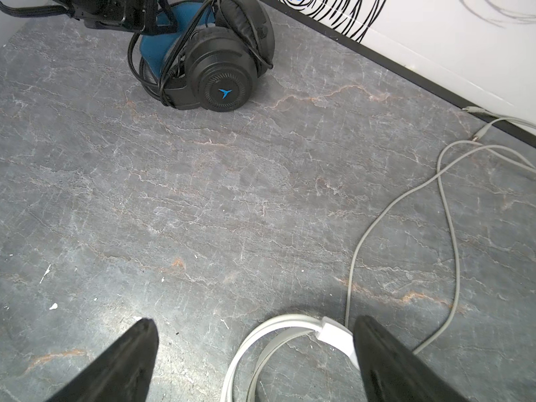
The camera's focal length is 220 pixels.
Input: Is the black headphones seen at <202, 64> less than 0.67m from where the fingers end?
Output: yes
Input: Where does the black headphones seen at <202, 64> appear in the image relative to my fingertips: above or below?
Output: above
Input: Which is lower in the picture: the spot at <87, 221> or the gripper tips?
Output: the gripper tips
